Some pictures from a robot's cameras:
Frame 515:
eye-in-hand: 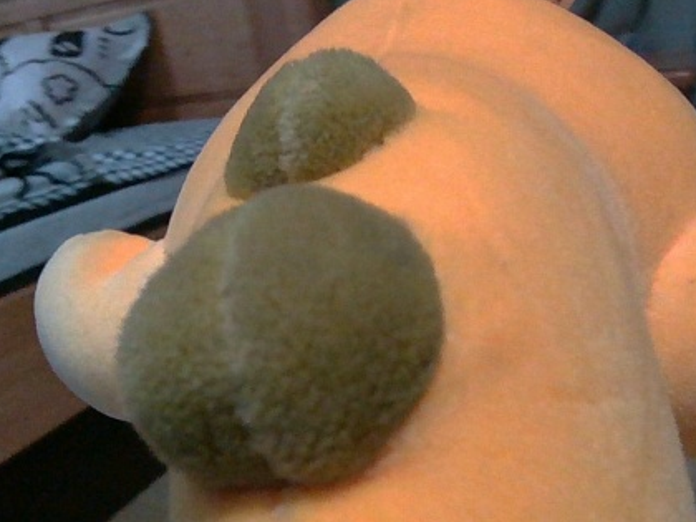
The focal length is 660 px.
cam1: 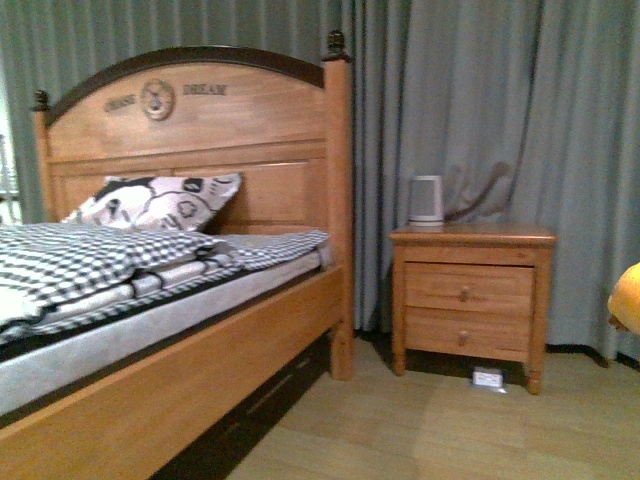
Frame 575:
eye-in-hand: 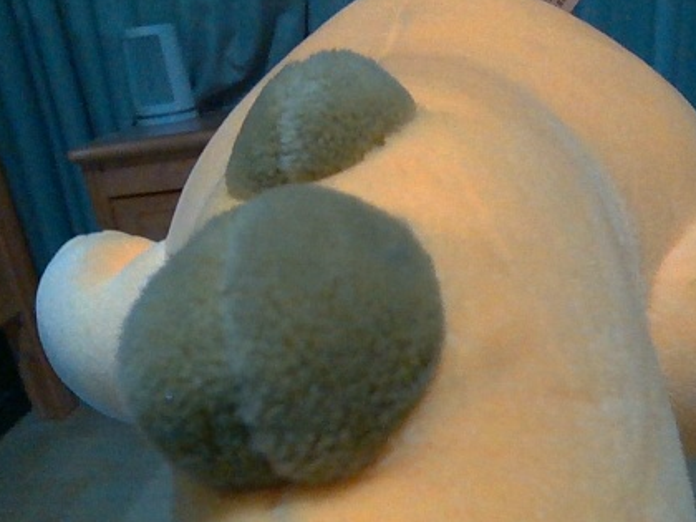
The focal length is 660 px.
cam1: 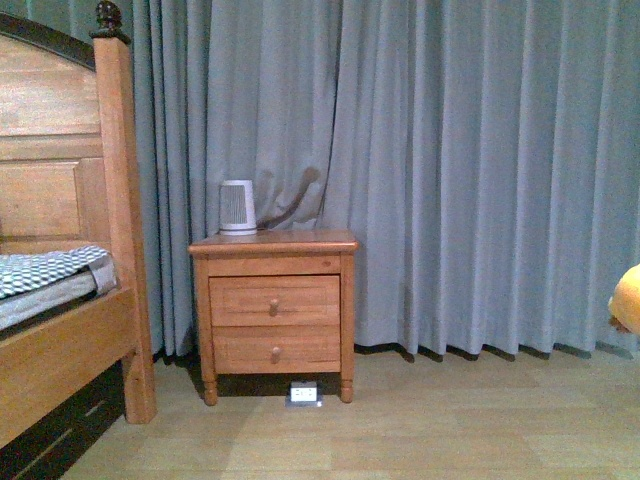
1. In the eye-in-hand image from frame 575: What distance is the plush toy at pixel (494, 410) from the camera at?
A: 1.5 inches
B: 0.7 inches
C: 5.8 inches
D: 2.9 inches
D: 2.9 inches
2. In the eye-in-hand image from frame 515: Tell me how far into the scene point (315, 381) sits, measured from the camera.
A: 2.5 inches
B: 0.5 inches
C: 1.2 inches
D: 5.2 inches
A: 2.5 inches
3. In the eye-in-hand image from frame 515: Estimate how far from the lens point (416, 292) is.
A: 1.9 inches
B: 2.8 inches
B: 2.8 inches
